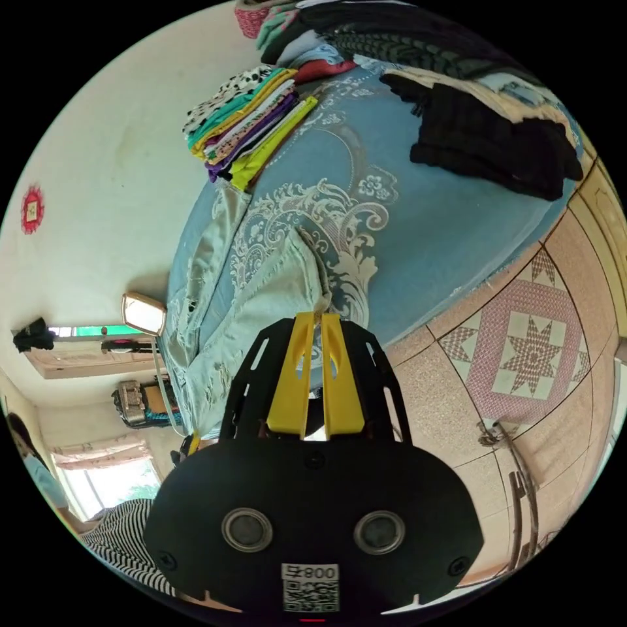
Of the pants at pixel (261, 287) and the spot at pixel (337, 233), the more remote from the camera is the pants at pixel (261, 287).
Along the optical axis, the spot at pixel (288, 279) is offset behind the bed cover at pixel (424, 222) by 12.9 centimetres.
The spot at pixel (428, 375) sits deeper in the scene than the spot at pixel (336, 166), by 39.6 centimetres.
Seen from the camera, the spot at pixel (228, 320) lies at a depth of 48.8 centimetres.
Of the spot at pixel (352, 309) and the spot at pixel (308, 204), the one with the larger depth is the spot at pixel (308, 204).
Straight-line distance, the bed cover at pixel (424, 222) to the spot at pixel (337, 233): 14.0 centimetres.
